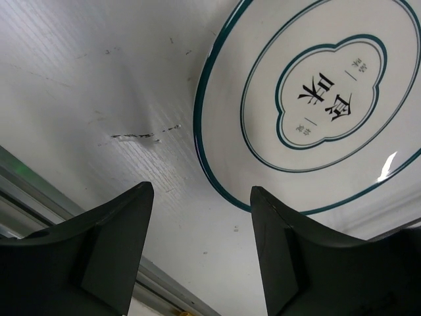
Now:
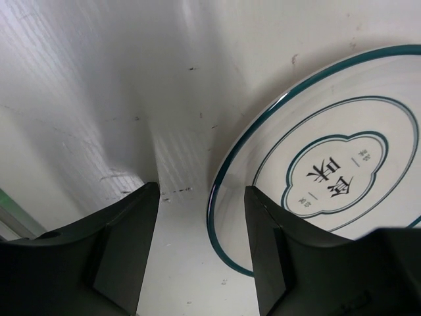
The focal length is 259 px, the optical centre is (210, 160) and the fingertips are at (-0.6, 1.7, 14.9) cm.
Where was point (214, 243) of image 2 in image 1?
[216, 186]
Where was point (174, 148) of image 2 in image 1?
[154, 83]
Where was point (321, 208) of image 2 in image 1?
[324, 135]
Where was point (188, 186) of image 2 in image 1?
[176, 124]
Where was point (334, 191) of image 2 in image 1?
[334, 113]
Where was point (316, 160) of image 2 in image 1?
[305, 79]
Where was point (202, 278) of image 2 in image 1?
[213, 225]
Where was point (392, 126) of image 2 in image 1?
[386, 25]
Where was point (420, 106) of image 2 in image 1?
out of view
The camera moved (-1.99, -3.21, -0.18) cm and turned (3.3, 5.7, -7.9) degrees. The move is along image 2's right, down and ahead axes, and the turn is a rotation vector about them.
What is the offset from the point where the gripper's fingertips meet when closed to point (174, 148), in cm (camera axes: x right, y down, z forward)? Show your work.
In image 1: (154, 83)
Lens distortion: small
Without the rotation = (154, 83) rotated by (-3.3, -5.7, 7.9) degrees = (138, 89)
Disparity in y = 89 − 148 = -59 px
Pixels from centre = 89 − 160 = -71 px
Depth = (focal length × move down − pixels from centre × move ahead) / disparity = (259 × (-3.21) − (-71) × (-0.18)) / (-59) = (-831.39 − 12.78) / (-59) = -844.17 / (-59) = 14.3 cm
Right of the camera = (x − centre x) × depth / focal length = (174 − 210) × 14.3 / 259 = -2.0 cm
Down from the camera = (y − centre y) × depth / focal length = (148 − 160) × 14.3 / 259 = -0.7 cm
From the fingertips = (right, down, depth) − fingertips = (-2.0, -0.7, 14.3) − (-0.6, 1.7, 14.9) = (-1.4, -2.4, -0.6) cm
If I closed now, would that point be between the fingertips? no
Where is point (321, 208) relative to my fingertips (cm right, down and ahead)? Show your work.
In image 1: (324, 135)
Lens distortion: small
Without the rotation = (324, 135) rotated by (-3.3, -5.7, 7.9) degrees = (296, 164)
Disparity in y = 164 − 208 = -44 px
Pixels from centre = 164 − 160 = 4 px
Depth = (focal length × move down − pixels from centre × move ahead) / disparity = (259 × (-3.21) − 4 × (-0.18)) / (-44) = (-831.39 − (-0.72)) / (-44) = -830.67 / (-44) = 18.9 cm
Right of the camera = (x − centre x) × depth / focal length = (321 − 210) × 18.9 / 259 = 8.1 cm
Down from the camera = (y − centre y) × depth / focal length = (208 − 160) × 18.9 / 259 = 3.5 cm
From the fingertips = (right, down, depth) − fingertips = (8.1, 3.5, 18.9) − (-0.6, 1.7, 14.9) = (8.7, 1.8, 4.0) cm
If I closed now, would that point be between the fingertips? no
